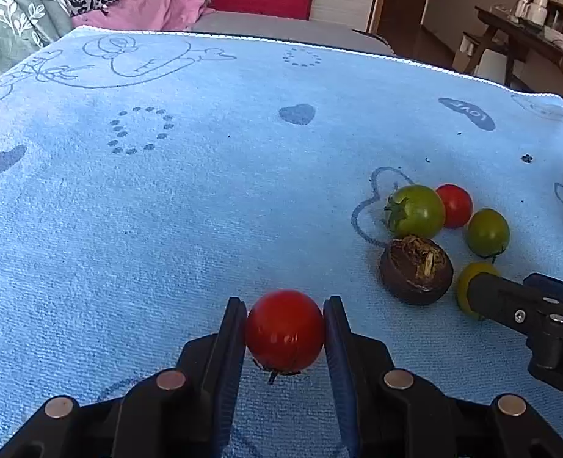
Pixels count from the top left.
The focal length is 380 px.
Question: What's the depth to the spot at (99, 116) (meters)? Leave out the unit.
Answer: 0.264

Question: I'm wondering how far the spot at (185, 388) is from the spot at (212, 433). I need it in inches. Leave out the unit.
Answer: 0.5

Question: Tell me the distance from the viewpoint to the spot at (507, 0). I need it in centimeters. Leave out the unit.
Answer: 237.5

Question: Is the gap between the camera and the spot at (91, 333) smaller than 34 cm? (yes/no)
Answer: Yes

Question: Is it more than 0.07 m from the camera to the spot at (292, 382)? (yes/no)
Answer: Yes

